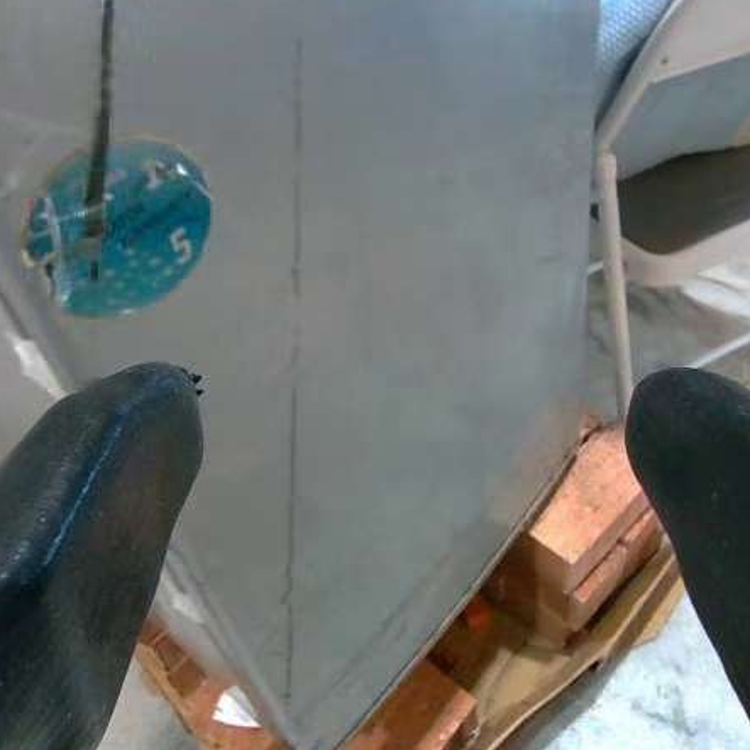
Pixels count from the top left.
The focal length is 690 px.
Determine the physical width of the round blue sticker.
I'd say 3.0 inches.
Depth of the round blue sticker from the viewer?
Estimated at 10.6 inches.
